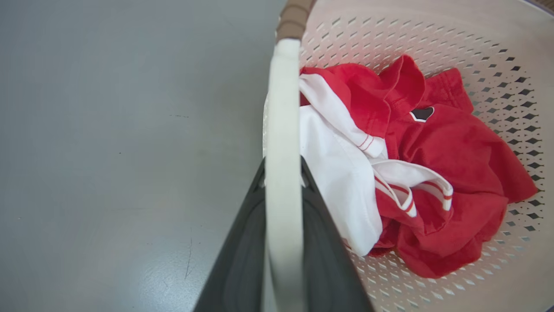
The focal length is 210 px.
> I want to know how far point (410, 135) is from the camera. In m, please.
0.194
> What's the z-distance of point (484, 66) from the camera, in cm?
19.4
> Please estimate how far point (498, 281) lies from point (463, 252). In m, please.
0.030
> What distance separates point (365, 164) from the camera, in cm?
14.6
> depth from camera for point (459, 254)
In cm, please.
17.0
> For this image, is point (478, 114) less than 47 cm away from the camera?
Yes.
